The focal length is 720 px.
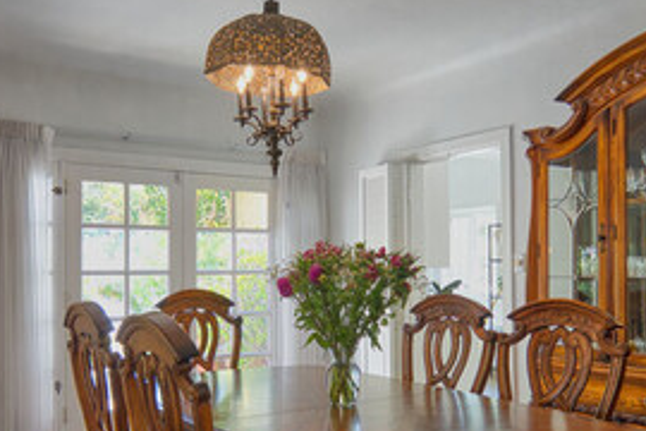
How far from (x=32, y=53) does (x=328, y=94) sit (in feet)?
7.24

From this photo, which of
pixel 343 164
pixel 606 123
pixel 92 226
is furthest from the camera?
pixel 343 164

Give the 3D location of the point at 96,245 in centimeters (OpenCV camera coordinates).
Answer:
(-157, 21, 481)

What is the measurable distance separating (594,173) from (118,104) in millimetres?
3154

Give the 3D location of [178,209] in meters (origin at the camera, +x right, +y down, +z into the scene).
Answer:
(-1.07, -0.04, 5.16)

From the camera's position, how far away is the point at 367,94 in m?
5.44

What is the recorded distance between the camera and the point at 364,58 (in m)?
4.65

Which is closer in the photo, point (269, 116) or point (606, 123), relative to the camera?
point (269, 116)

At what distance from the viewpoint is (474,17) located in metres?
3.94

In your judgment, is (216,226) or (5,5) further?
(216,226)

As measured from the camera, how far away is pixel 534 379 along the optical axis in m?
2.70

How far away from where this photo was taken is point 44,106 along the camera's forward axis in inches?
184

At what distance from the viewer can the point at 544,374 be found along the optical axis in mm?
2690

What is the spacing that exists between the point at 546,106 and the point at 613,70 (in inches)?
30.8

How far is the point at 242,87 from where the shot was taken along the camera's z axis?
2701 millimetres

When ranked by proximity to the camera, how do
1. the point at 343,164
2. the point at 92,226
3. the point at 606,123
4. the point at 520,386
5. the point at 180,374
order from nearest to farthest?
the point at 180,374, the point at 606,123, the point at 520,386, the point at 92,226, the point at 343,164

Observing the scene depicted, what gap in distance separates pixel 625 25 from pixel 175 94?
297 cm

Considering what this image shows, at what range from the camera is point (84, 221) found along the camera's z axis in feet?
15.7

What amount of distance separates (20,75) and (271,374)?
282 centimetres

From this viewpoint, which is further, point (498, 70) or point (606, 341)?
point (498, 70)

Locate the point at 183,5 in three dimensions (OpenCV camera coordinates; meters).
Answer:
(-0.73, -1.06, 3.69)

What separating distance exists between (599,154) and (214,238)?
9.44ft

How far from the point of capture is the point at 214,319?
132 inches
